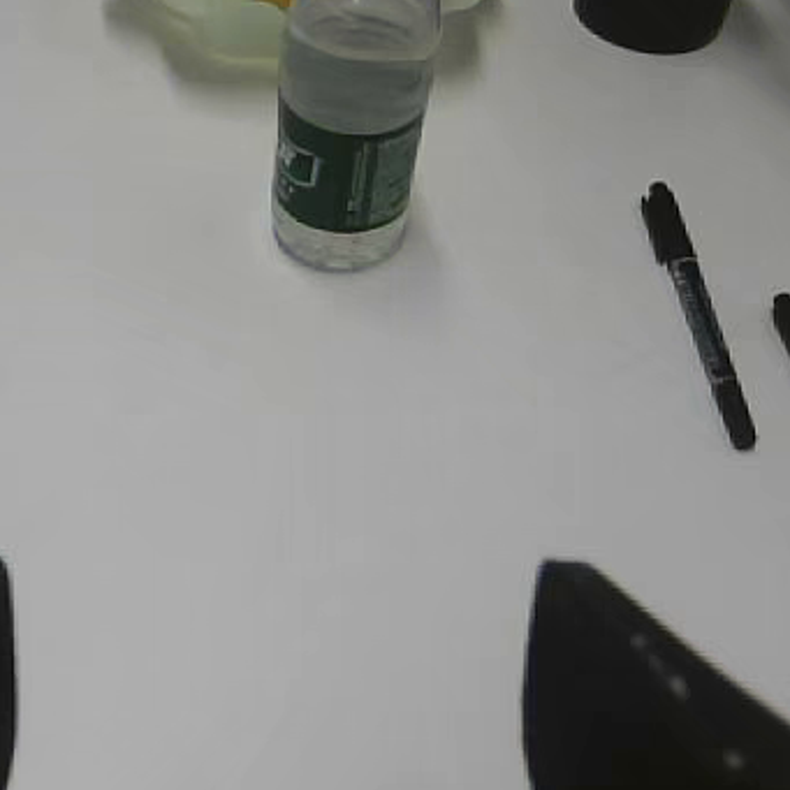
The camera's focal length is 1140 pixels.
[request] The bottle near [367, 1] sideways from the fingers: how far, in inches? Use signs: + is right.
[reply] 1.5
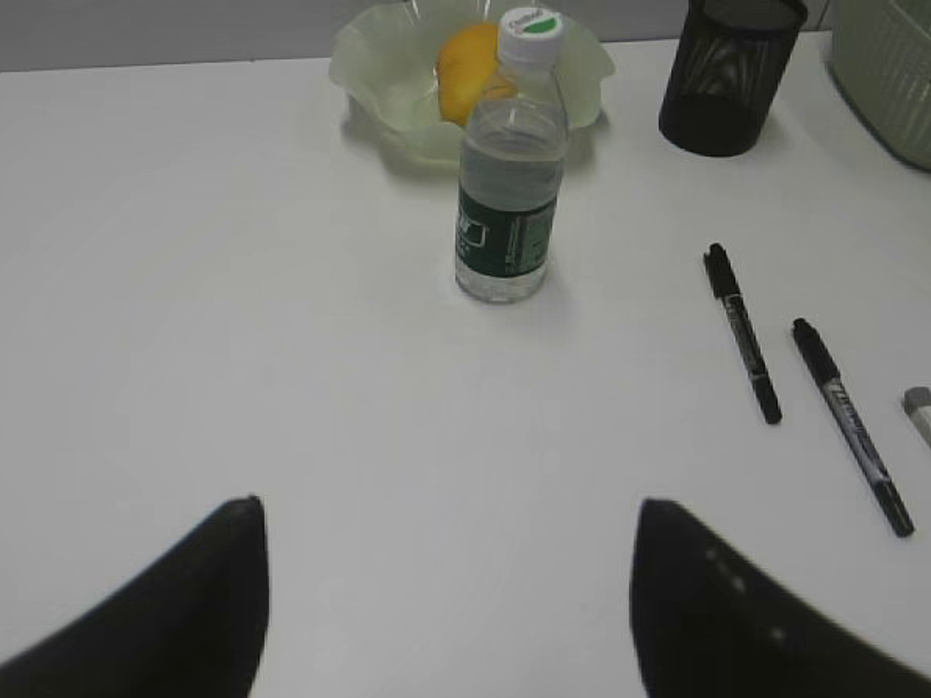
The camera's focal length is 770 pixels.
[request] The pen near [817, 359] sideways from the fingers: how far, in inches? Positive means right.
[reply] 8.8
